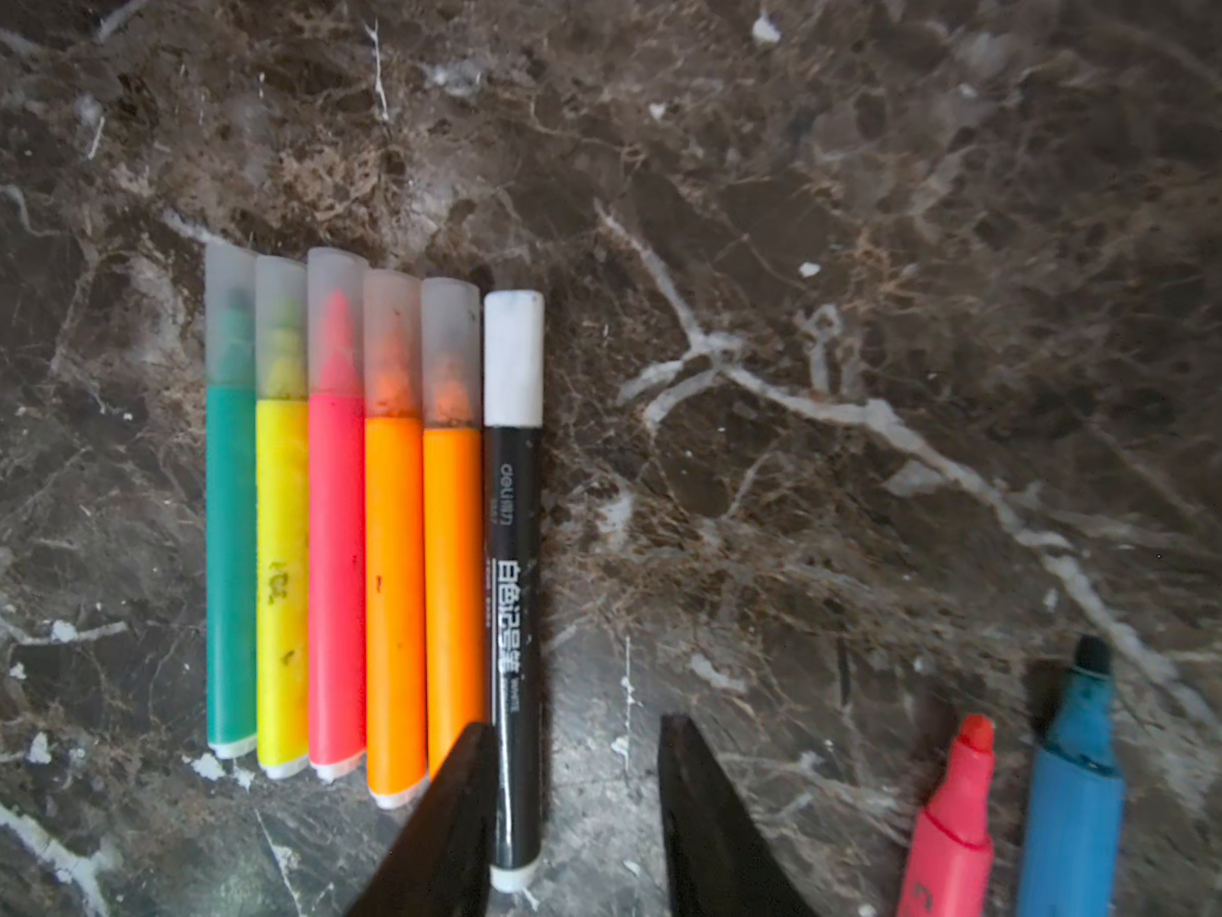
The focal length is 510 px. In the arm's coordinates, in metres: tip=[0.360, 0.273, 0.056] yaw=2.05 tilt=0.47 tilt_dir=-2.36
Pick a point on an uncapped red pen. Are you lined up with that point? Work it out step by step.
Uncapped red pen: at (954, 825)
Going straight down, the gripper lands at: (604, 650)
Gap right in the picture ≈ 0.082 m
Gap up in the picture ≈ -0.029 m
Picture right, in the arm's axes = (cos(yaw), sin(yaw)) = (cos(2.05), sin(2.05)) = (-0.461, 0.887)
Picture up, in the arm's axes = (-sin(yaw), cos(yaw)) = (-0.887, -0.461)
Move = gap right × picture right + gap up × picture up = 0.082 × (-0.461, 0.887) + (-0.029) × (-0.887, -0.461) = (-0.012, 0.086) m
Target = tip + move = (0.360, 0.273) + (-0.012, 0.086) = (0.348, 0.359) m
Length of the move = √((-0.012)² + 0.086²) = 0.087 m
Lined up (within 0.02 m)? 0.087 ≥ 0.02, so no
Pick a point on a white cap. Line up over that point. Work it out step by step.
White cap: at (514, 358)
Going straight down, the gripper lands at: (604, 650)
Gap right in the picture ≈ -0.022 m
Gap up in the picture ≈ 0.072 m
Picture right, in the arm's axes = (cos(yaw), sin(yaw)) = (cos(2.05), sin(2.05)) = (-0.461, 0.887)
Picture up, in the arm's axes = (-sin(yaw), cos(yaw)) = (-0.887, -0.461)
Move = gap right × picture right + gap up × picture up = -0.022 × (-0.461, 0.887) + 0.072 × (-0.887, -0.461) = (-0.054, -0.053) m
Target = tip + move = (0.360, 0.273) + (-0.054, -0.053) = (0.306, 0.220) m
Length of the move = √((-0.054)² + (-0.053)²) = 0.076 m
Lined up to begin with (within 0.02 m)? 0.076 ≥ 0.02, so no
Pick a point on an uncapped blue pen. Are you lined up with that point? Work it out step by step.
Uncapped blue pen: at (1071, 795)
Going straight down, the gripper lands at: (604, 650)
Gap right in the picture ≈ 0.107 m
Gap up in the picture ≈ -0.020 m
Picture right, in the arm's axes = (cos(yaw), sin(yaw)) = (cos(2.05), sin(2.05)) = (-0.461, 0.887)
Picture up, in the arm's axes = (-sin(yaw), cos(yaw)) = (-0.887, -0.461)
Move = gap right × picture right + gap up × picture up = 0.107 × (-0.461, 0.887) + (-0.020) × (-0.887, -0.461) = (-0.032, 0.104) m
Target = tip + move = (0.360, 0.273) + (-0.032, 0.104) = (0.328, 0.377) m
Length of the move = √((-0.032)² + 0.104²) = 0.109 m
Lined up (within 0.02 m)? 0.109 ≥ 0.02, so no
